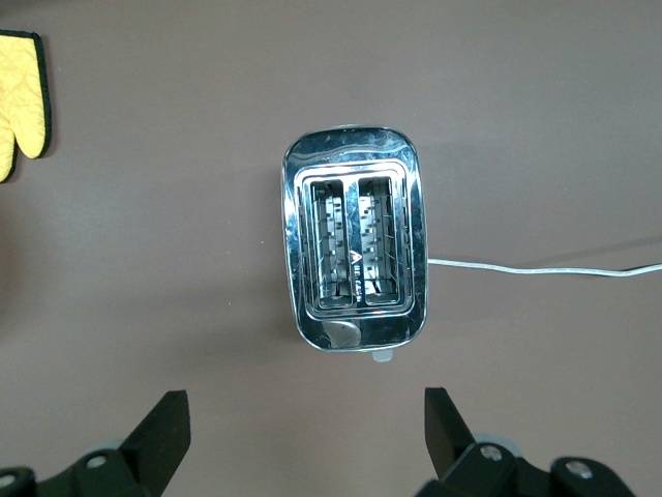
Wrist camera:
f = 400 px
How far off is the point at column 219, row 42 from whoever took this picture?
The camera sees the point at column 219, row 42 at a depth of 59.5 cm.
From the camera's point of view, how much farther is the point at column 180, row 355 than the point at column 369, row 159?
Compared with the point at column 369, row 159, the point at column 180, row 355 is farther from the lens by 21.3 cm.
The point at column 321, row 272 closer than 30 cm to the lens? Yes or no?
No
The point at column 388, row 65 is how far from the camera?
From where the picture was taken, the point at column 388, row 65 is about 59.1 cm away.
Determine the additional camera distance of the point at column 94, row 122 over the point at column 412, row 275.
Along the optical axis, the point at column 94, row 122 is offset behind the point at column 412, row 275 by 16.7 cm.
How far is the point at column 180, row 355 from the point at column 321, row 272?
Going straight from the point at column 180, row 355 to the point at column 321, row 272 covers 33.3 cm.
